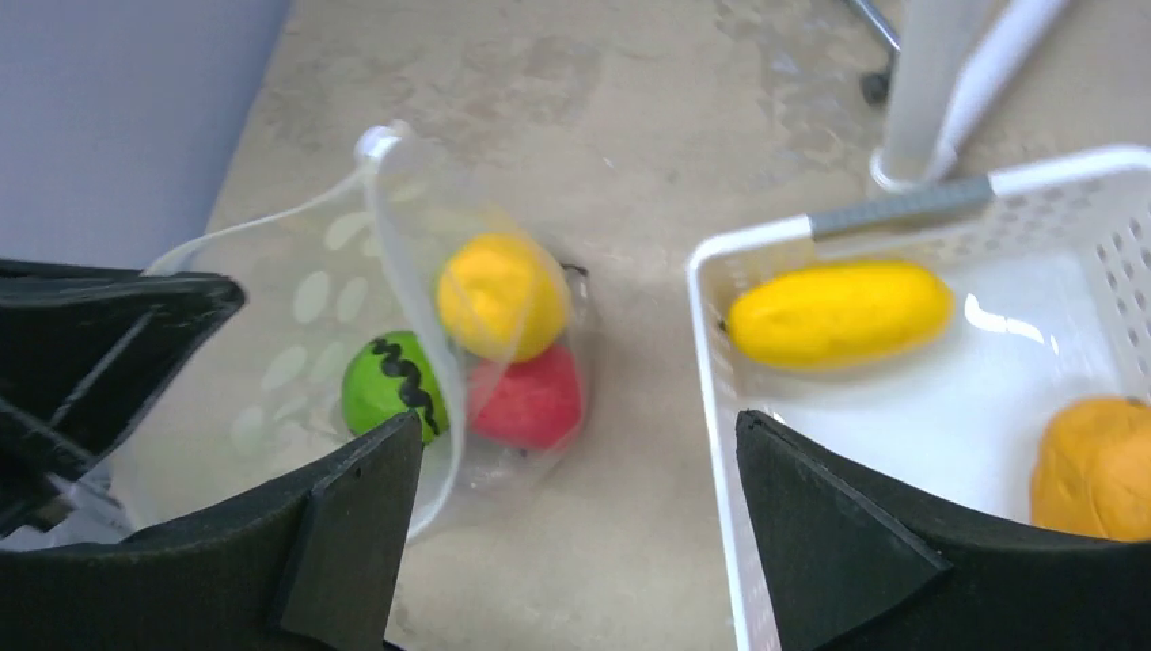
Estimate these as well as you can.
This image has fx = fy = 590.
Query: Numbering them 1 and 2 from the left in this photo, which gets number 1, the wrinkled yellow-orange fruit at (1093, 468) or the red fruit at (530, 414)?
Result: the red fruit
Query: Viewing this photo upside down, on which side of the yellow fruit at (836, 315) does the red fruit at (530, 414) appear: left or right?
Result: right
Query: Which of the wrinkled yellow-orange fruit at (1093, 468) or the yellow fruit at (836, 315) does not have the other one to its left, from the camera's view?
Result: the yellow fruit
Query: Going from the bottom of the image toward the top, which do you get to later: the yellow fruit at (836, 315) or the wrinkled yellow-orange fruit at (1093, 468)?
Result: the yellow fruit
